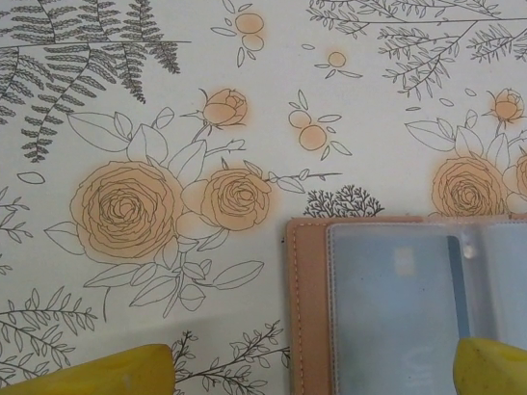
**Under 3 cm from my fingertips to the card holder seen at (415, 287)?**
Nope.

